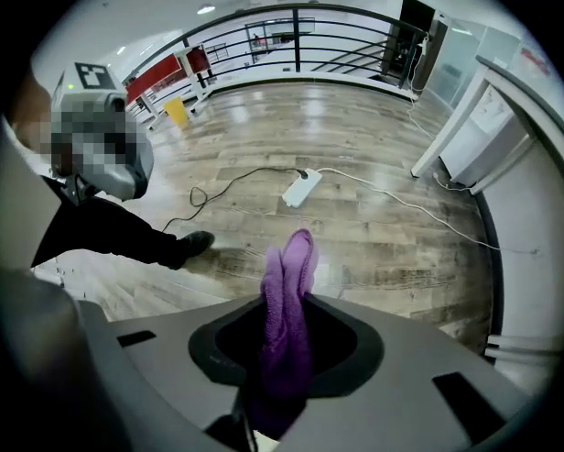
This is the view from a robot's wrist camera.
Seen from the camera, the folded purple cloth located at <289, 292> lies at a depth of 79mm.
The straight-line distance between the spot at pixel <325, 114> and the folded purple cloth located at <289, 292> is 1308mm.
Out of the spot at pixel <201, 144> and the spot at pixel <373, 245>, closest to the camera is the spot at pixel <373, 245>.
In this image, the depth of the spot at pixel <325, 114> is roughly 915mm.
The camera sees the spot at pixel <256, 223> at a depth of 628mm.
The spot at pixel <194, 307> has a depth from the camera of 519mm.
The 3D distance between the spot at pixel <194, 307> and the spot at pixel <368, 212> comes to 913mm.
